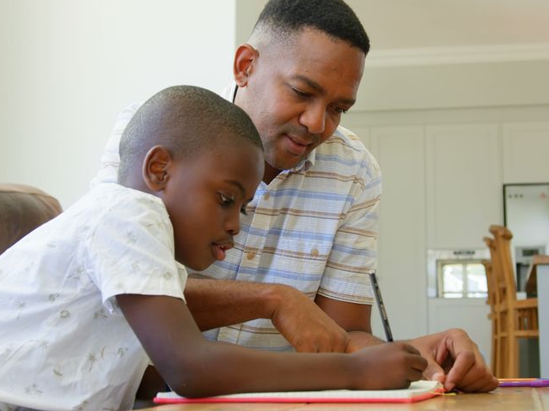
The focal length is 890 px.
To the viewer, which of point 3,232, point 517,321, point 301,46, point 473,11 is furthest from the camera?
point 473,11

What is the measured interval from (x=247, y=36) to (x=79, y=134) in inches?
23.7

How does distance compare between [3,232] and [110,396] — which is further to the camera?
[3,232]

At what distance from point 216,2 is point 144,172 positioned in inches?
69.6

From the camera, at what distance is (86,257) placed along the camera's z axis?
3.16 feet

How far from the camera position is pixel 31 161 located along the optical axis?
9.19 ft

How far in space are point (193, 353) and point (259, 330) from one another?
720 mm

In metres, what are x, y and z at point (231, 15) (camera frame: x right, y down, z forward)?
(-0.13, -0.58, 2.73)

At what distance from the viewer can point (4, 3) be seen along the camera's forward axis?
2878 mm

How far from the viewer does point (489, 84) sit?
7.38 metres

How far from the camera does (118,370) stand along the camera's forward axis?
1.03 meters

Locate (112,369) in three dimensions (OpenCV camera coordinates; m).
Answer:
(-0.18, 0.19, 1.02)

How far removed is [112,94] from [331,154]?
134 cm

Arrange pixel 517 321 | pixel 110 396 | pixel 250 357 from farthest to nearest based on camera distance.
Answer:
pixel 517 321, pixel 110 396, pixel 250 357

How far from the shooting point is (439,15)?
6.57 metres

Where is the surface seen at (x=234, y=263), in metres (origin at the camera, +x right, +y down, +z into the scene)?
(-0.07, 0.10, 1.52)

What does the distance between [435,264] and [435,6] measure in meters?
2.16

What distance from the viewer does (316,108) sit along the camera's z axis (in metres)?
1.41

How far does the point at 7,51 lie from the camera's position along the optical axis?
286 cm

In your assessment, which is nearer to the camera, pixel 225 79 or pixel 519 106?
pixel 225 79

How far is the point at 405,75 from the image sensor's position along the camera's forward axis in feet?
24.7

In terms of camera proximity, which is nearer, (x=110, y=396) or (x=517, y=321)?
(x=110, y=396)

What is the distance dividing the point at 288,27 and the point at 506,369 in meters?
4.59
